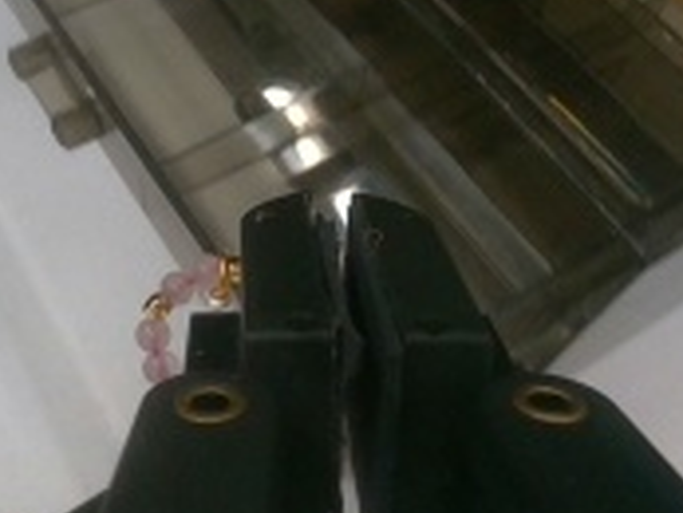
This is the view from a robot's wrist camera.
Prompt: Taking depth into account, what's the distance between pixel 250,96 and pixel 373,487?
A: 9 cm
B: 24 cm
C: 6 cm
D: 15 cm
Response: B

Prompt: Less than 6.2 cm from the camera: is that where pixel 373,487 is?
A: No
B: Yes
Response: A

Prompt: What's the z-distance of pixel 21,424 from the camera?
A: 47 cm
B: 24 cm
Response: B

